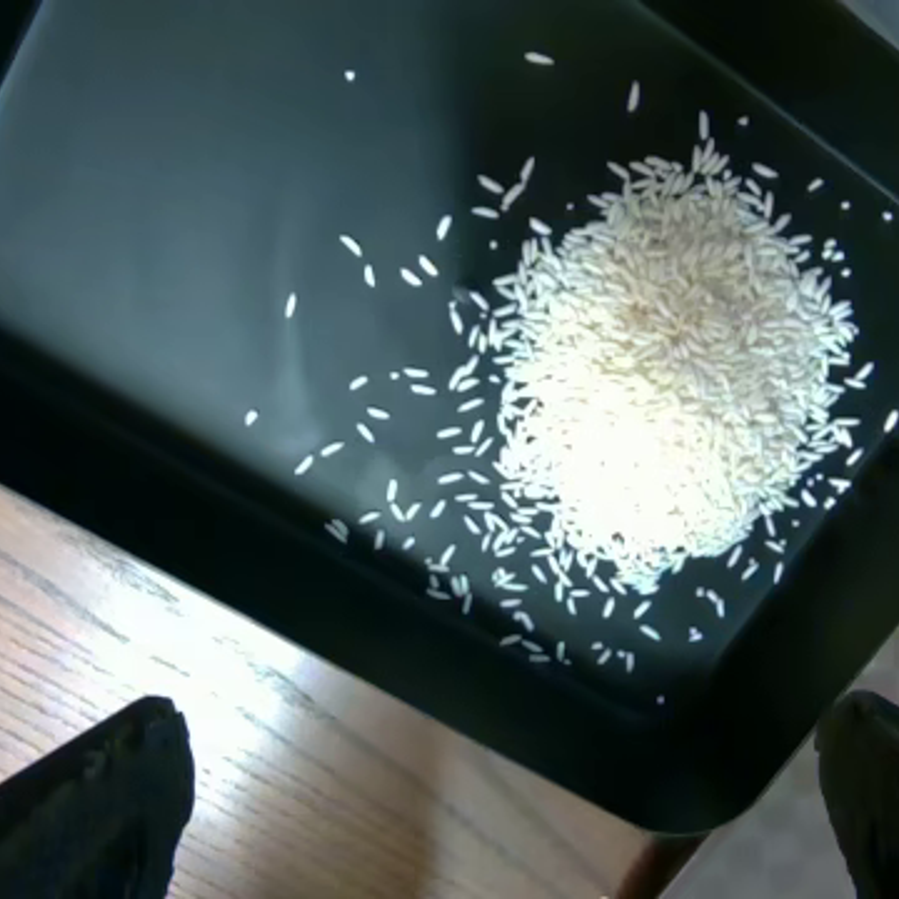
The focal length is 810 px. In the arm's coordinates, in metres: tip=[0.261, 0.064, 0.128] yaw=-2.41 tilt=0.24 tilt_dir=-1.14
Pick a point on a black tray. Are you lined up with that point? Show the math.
Black tray: at (41, 233)
Going straight down, the gripper lands at: (462, 464)
Gap right in the image ≈ -0.107 m
Gap up in the image ≈ 0.060 m
Image right, in the arm's axes = (cos(yaw), sin(yaw)) = (cos(-2.41), sin(-2.41)) = (-0.744, -0.668)
Image up, in the arm's axes = (-sin(yaw), cos(yaw)) = (0.668, -0.744)
Move = gap right × image right + gap up × image up = -0.107 × (-0.744, -0.668) + 0.060 × (0.668, -0.744) = (0.120, 0.027) m
New position = tip + move = (0.261, 0.064) + (0.120, 0.027) = (0.381, 0.091) m
Length of the move = √(0.120² + 0.027²) = 0.123 m
Lined up (within 0.02 m)? 0.123 ≥ 0.02, so no
